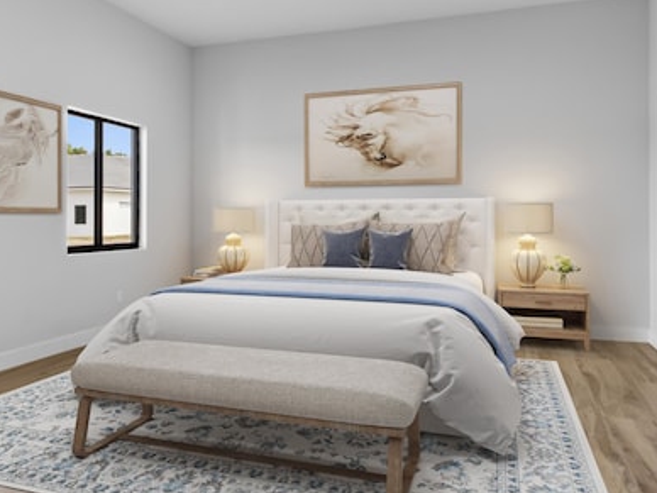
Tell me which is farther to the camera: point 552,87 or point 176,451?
point 552,87

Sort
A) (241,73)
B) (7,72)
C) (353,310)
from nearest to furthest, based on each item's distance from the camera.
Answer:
(353,310) → (7,72) → (241,73)

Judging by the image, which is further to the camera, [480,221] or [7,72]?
[480,221]

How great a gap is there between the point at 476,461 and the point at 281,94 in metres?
3.99

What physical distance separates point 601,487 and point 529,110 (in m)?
3.33

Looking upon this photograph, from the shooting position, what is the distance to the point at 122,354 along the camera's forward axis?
241 cm

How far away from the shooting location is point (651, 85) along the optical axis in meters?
4.22

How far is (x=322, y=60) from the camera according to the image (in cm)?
514

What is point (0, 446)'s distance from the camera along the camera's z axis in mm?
2496

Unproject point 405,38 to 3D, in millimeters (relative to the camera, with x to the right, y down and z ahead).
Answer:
(730, -1978, 4855)

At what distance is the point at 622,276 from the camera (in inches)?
176

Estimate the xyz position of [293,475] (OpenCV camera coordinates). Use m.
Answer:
(-0.14, 0.93, 2.25)

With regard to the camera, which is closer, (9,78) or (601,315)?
(9,78)

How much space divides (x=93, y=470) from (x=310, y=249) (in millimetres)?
2410

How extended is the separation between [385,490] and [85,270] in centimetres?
324

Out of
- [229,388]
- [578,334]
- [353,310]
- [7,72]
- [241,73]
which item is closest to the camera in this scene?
[229,388]

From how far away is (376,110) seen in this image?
16.3ft

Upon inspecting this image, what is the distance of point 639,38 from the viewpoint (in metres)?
4.29

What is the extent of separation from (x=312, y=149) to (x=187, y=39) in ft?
5.84

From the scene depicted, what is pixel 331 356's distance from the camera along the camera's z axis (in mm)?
2407

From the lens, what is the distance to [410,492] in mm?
2129

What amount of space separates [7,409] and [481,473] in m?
2.46

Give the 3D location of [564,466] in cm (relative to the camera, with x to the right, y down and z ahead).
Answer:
(101, 93, 232)
